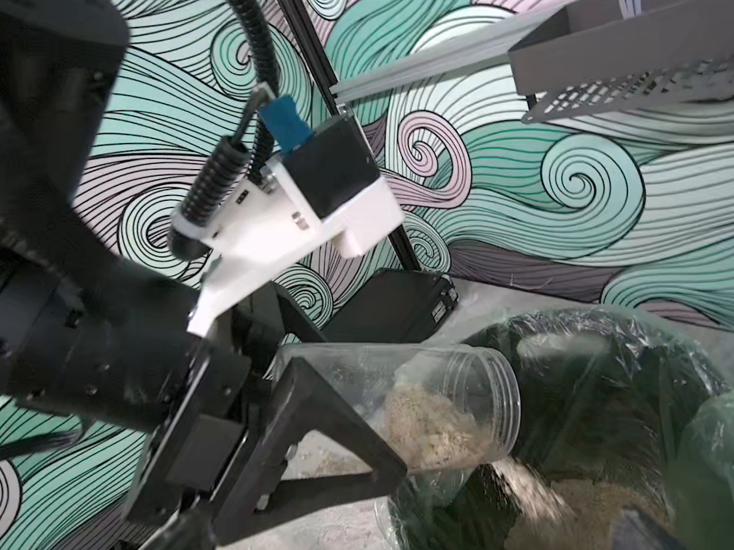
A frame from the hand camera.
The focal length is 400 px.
### gripper-frame offset to the liner @ (563, 539) (millimeters)? Use a full sentence.
To touch the liner @ (563, 539), the robot must shift its gripper 151 millimetres to the right, 272 millimetres down and 185 millimetres forward.

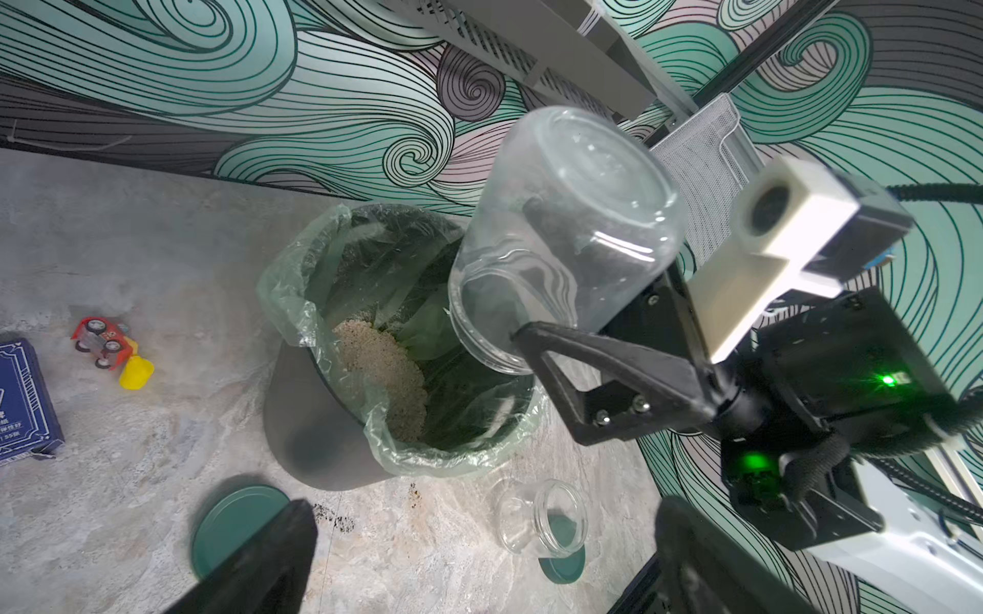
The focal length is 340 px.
### gripper-frame offset to the upended jar @ (564, 234) (millimeters)? Use a full sentence.
To touch the upended jar @ (564, 234), the robot must shift its gripper 29 millimetres to the right, 56 millimetres up and 60 millimetres forward.

